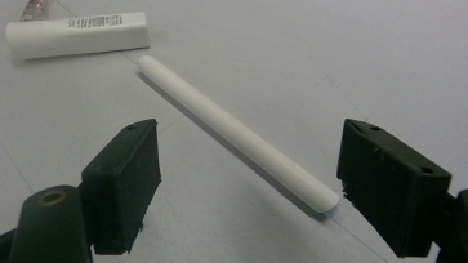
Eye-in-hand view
- Is the thin white cylindrical stick small enough across to fit a 1 in opening? (Y/N)
- Y
- How long is the white rectangular eraser-like block, measured along its longest visible side? A rough figure will do.
- 3 in
- how wide the white rectangular eraser-like block is? A rough figure will do.
- 1 in
- Give the 3D distance separating the white rectangular eraser-like block at (76, 32) and the thin white cylindrical stick at (235, 129). A rough figure will do.
- 5 in
